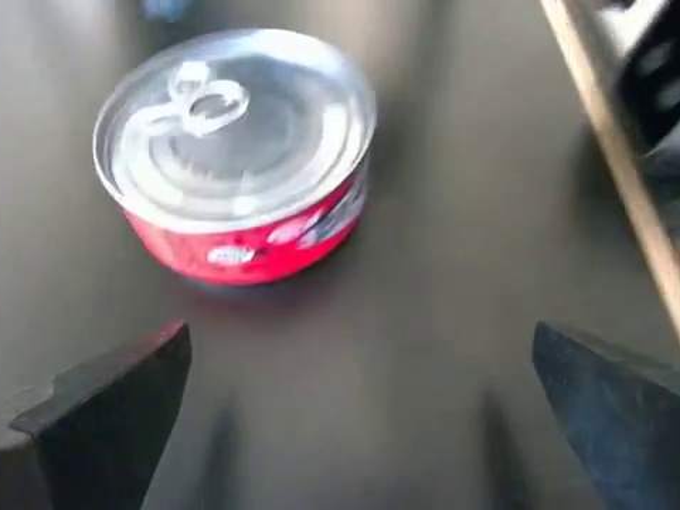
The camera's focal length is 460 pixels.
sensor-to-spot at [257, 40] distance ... 5 in
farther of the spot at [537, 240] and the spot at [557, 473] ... the spot at [537, 240]
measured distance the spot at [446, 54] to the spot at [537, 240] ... 4 in
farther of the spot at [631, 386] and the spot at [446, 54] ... the spot at [446, 54]
